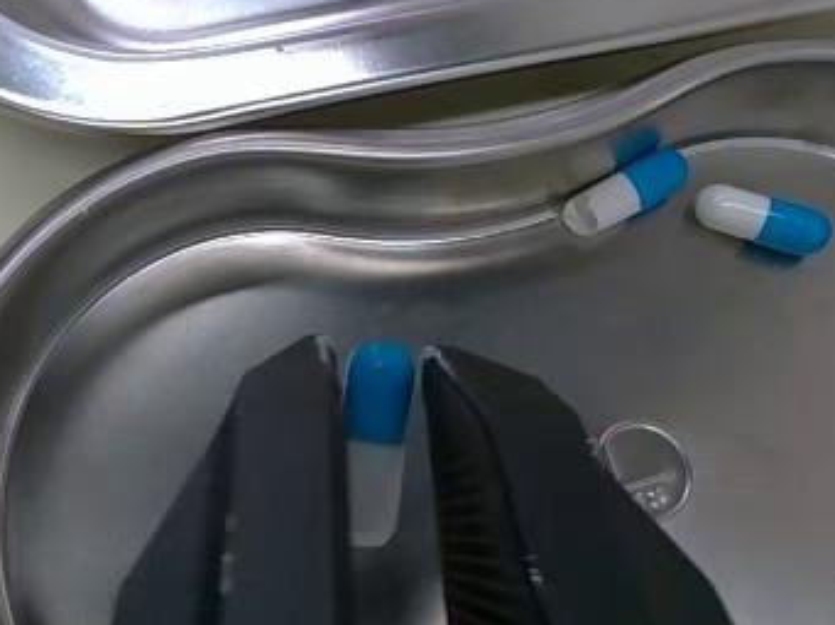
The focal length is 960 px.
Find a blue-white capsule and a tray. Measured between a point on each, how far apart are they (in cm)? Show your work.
Blue-white capsule: pixel (779, 224), depth ~ 14.9 cm
Tray: pixel (89, 363), depth ~ 14.4 cm
Difference across the image ~ 10.9 cm
Depth difference = 14.9 - 14.4 = 0.5 cm
Distance = sqrt(difference across the image**2 + depth difference**2) = sqrt(10.9**2 + 0.5**2) = 10.9 cm
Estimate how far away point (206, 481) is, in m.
0.079
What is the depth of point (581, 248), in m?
0.154
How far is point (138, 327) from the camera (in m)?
0.147
